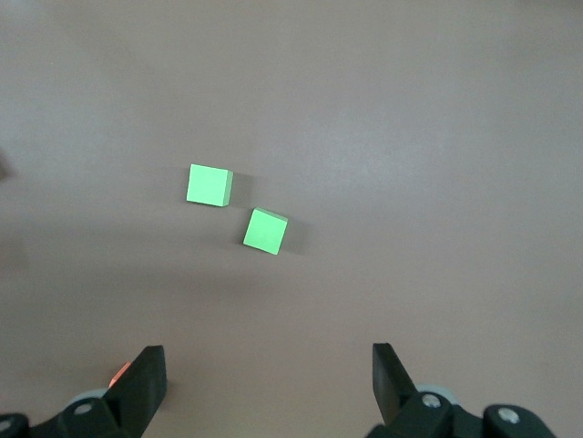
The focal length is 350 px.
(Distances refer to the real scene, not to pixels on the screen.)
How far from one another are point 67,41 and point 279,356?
68.1cm

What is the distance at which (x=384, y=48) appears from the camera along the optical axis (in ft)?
1.991

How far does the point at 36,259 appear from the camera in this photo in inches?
25.65

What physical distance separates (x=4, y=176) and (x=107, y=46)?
0.993 feet

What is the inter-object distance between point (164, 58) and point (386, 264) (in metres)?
0.539

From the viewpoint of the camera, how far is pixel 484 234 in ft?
2.092

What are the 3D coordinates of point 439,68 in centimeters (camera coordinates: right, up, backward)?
(25.4, 26.3, -60.9)

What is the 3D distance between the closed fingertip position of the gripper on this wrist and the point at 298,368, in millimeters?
550

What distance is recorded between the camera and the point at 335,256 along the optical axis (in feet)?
2.118

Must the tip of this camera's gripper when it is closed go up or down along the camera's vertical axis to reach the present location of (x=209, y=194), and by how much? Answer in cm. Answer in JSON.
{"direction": "up", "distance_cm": 10.2}

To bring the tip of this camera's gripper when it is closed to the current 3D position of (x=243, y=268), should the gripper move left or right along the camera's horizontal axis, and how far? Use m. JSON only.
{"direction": "left", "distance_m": 0.081}

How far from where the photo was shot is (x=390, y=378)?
122 millimetres

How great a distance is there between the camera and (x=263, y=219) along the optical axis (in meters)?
0.588

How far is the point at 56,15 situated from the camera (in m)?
0.608

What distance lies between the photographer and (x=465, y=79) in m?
0.611

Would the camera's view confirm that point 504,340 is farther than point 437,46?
Yes

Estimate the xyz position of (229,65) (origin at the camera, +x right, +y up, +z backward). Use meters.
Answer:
(-0.113, 0.271, -0.613)

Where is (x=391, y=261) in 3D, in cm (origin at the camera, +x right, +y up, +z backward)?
(17.8, -7.5, -64.5)

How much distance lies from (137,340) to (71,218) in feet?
0.848

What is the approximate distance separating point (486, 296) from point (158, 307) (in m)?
0.613

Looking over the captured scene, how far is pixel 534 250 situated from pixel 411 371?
319mm

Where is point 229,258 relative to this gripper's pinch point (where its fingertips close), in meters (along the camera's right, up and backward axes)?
(-0.108, -0.010, -0.485)

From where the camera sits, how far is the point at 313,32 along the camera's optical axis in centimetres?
60.6

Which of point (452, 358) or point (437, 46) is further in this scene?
point (452, 358)

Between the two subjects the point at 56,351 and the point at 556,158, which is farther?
the point at 56,351
